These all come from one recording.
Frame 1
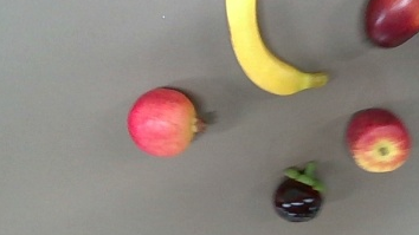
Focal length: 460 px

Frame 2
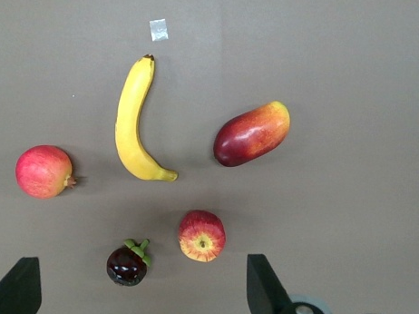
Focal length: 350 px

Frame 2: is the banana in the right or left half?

left

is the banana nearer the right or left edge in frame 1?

right

